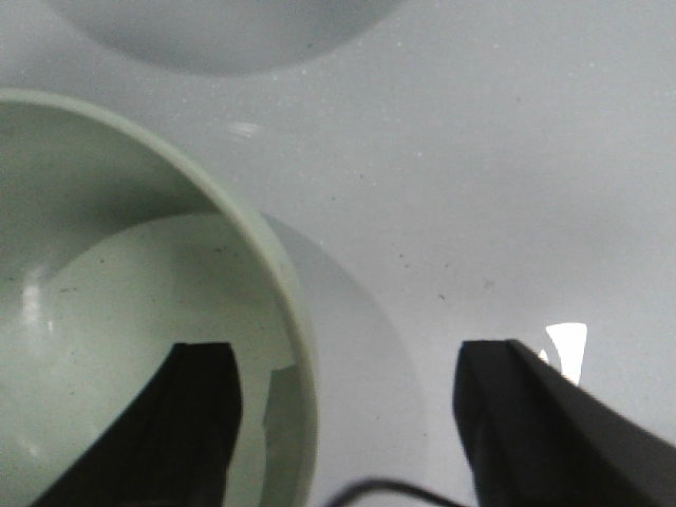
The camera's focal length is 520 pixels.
The 3D distance between the spot at (525, 228) and the spot at (507, 24) comes to 5.9 cm.
In camera coordinates, the spot at (327, 308) has a depth of 17.1 cm.
In camera coordinates, the spot at (664, 80) has a depth of 14.6 cm.
